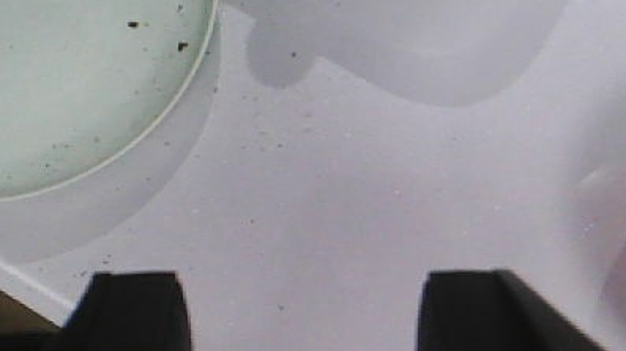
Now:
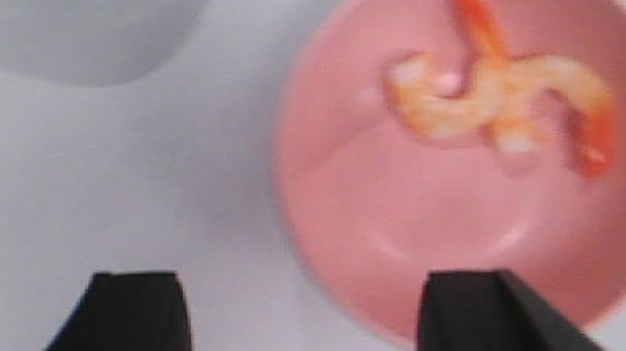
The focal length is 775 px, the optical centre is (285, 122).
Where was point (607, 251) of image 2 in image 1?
out of view
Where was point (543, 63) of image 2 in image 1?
out of view
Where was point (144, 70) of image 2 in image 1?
[465, 100]
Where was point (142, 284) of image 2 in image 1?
on the gripper
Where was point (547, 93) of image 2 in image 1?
out of view
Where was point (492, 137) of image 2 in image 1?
out of view
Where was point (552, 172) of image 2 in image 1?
out of view
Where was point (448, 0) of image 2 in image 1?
out of view
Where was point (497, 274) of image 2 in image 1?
on the gripper
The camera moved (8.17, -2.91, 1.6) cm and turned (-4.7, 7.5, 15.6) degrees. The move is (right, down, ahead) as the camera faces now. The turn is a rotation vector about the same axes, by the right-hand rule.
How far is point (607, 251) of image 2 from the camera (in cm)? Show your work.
In image 1: out of view, so can't triangulate
Estimated depth ≈ 26.5 cm
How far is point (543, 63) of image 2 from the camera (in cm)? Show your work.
In image 1: out of view, so can't triangulate
Estimated depth ≈ 29.2 cm
